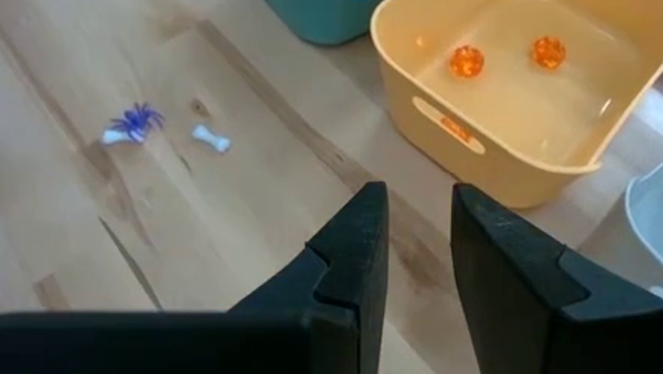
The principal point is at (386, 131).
Q: Express the bone's location in a fingertip-centered frame whose axes match the camera (x right, y down, z forward). Units: metres.
A: (-0.119, -0.012, 0.207)
Q: Suppose the fingertips of the gripper sit at the origin. Along the camera axes, x right, y down, z forward, where is the spider, in metres?
A: (-0.172, -0.021, 0.211)
